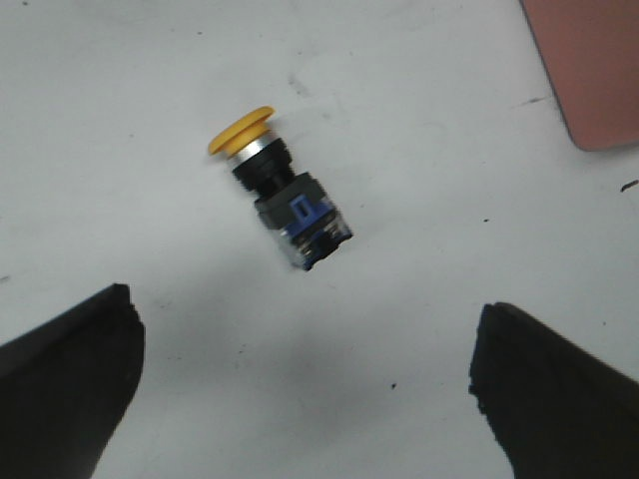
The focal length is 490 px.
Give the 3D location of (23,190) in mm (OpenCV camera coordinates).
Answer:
(-142, -13, 237)

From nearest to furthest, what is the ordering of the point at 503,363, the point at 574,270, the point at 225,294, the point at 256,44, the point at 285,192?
the point at 503,363
the point at 285,192
the point at 225,294
the point at 256,44
the point at 574,270

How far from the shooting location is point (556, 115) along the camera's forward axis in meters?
0.303

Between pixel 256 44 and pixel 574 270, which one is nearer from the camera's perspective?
pixel 256 44

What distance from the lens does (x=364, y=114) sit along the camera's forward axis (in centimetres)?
27.9

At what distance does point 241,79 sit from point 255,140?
0.187ft

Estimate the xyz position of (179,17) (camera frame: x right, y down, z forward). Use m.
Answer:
(-0.076, -0.107, 0.264)

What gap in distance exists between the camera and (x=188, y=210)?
25.2cm

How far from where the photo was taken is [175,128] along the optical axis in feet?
0.841

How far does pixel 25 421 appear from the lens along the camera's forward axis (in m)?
0.070

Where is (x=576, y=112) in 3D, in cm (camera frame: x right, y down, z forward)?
(15.2, -6.2, 29.3)

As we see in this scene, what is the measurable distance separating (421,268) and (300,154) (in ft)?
0.306

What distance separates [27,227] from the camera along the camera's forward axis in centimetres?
23.5

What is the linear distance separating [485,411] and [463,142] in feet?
0.695

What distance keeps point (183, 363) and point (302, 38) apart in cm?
18.5

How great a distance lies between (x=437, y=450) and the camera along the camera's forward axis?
0.263 meters

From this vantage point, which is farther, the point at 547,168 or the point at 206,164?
the point at 547,168

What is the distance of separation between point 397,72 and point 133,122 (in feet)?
0.490

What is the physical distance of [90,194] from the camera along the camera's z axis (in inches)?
9.57

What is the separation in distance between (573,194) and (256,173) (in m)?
0.197

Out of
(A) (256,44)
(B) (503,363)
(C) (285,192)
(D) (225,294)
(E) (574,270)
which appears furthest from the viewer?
(E) (574,270)

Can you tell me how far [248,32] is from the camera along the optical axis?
0.889ft
